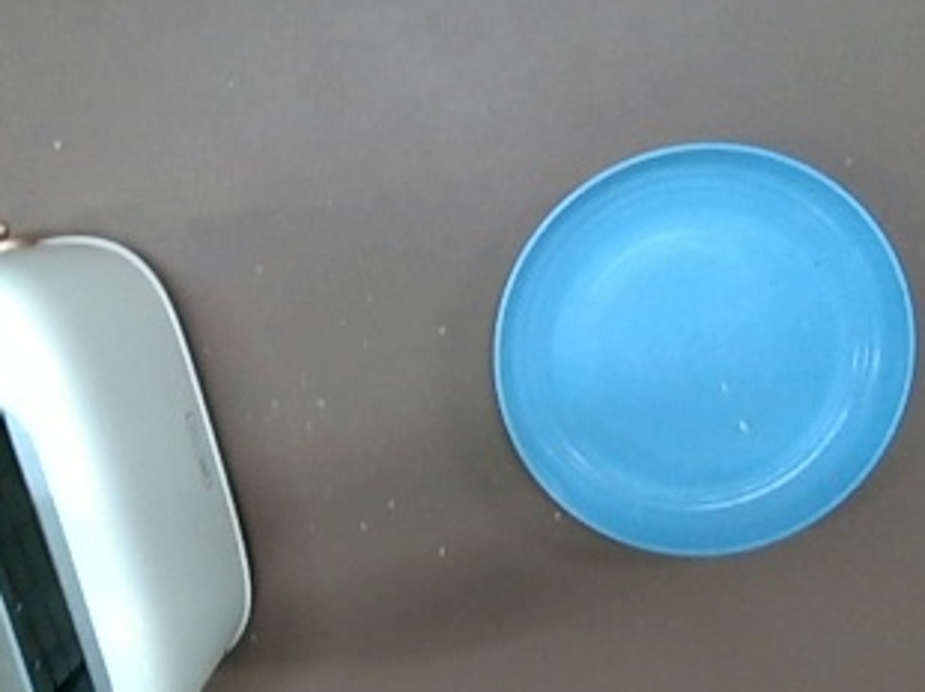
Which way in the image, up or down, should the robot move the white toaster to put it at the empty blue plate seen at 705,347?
up
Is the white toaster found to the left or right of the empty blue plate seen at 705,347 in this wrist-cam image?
left
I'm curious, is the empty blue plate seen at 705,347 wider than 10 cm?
yes
